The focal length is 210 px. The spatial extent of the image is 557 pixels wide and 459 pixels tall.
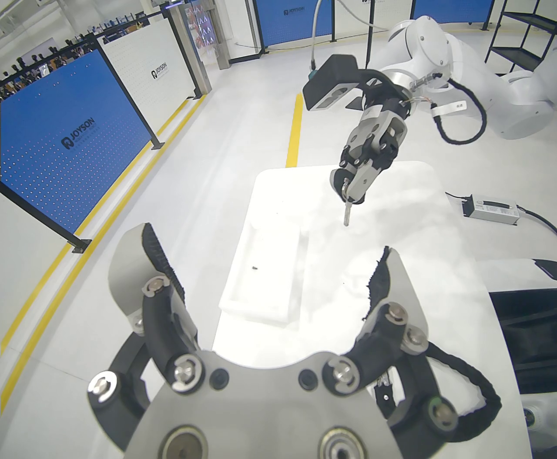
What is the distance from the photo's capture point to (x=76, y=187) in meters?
1.69

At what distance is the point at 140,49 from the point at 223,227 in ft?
8.02

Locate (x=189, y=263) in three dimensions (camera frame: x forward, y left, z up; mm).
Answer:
(1391, 512, -201)

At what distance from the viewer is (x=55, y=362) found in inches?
44.98

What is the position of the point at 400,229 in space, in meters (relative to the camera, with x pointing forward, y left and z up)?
(0.552, -0.363, 0.010)

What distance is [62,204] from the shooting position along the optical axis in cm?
159.5

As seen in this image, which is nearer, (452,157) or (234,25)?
(452,157)

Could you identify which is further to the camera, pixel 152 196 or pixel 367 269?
pixel 152 196

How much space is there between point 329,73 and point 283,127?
224.1 cm

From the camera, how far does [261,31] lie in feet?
12.97

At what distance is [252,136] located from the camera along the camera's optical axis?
7.359 feet

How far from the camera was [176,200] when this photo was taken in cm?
184.6

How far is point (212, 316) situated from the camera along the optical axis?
114.6 cm

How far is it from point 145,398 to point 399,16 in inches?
234.05

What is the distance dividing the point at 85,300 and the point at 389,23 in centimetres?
616.7

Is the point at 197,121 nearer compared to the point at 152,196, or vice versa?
the point at 152,196

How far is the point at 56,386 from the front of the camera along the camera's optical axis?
1.05m
